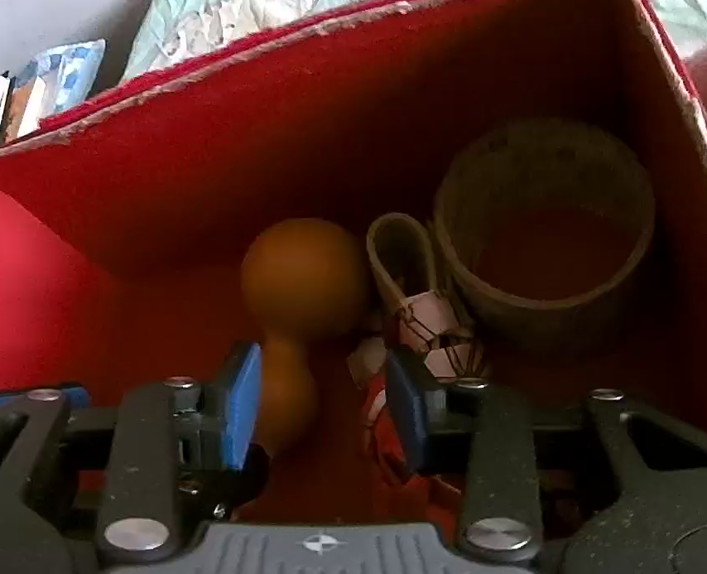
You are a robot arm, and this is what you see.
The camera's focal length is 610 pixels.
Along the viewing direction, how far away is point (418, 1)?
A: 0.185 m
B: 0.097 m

A

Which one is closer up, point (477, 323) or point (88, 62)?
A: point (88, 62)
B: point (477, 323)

B

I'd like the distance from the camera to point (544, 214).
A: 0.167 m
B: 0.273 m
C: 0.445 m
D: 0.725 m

B

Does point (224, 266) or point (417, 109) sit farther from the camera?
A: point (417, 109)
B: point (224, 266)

B

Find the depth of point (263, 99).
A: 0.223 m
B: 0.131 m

A

